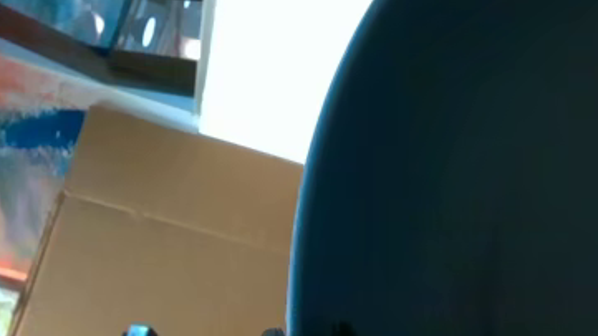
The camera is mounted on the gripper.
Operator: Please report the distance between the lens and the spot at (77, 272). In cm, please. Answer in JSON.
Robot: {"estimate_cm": 116.5}
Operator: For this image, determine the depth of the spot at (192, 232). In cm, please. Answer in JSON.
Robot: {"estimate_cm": 123.6}
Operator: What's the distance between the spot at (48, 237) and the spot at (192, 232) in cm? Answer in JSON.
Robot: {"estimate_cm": 31.0}
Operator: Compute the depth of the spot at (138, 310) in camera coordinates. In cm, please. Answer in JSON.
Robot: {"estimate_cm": 117.6}
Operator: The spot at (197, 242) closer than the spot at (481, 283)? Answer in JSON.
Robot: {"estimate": false}
